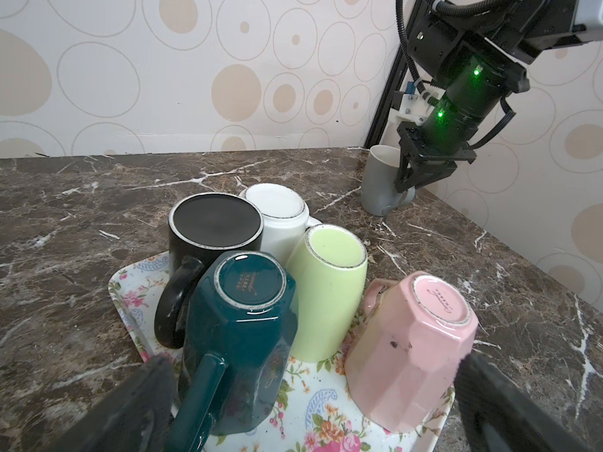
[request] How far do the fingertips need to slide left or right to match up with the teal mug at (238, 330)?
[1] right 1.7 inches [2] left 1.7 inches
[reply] [2] left 1.7 inches
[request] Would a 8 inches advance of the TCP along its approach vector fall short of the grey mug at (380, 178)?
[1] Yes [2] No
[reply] [1] Yes
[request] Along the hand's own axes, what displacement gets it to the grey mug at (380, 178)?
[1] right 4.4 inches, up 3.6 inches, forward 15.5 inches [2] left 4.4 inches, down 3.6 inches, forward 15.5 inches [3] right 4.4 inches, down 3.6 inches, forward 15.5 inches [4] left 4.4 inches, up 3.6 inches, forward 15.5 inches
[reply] [3] right 4.4 inches, down 3.6 inches, forward 15.5 inches
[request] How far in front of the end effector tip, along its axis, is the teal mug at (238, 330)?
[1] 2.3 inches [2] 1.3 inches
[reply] [1] 2.3 inches
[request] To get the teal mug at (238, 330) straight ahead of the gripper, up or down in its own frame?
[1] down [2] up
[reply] [1] down
